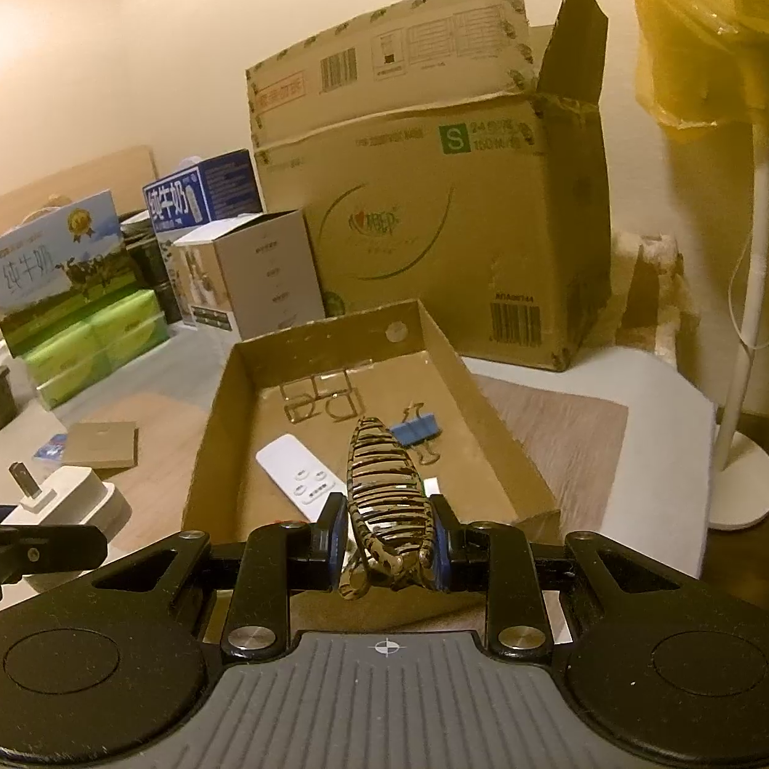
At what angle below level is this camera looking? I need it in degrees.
31°
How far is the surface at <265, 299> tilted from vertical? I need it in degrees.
1°
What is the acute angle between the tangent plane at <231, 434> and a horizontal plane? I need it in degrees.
83°
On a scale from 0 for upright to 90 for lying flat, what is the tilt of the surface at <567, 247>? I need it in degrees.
2°
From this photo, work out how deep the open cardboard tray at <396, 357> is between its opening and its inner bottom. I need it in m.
0.060 m
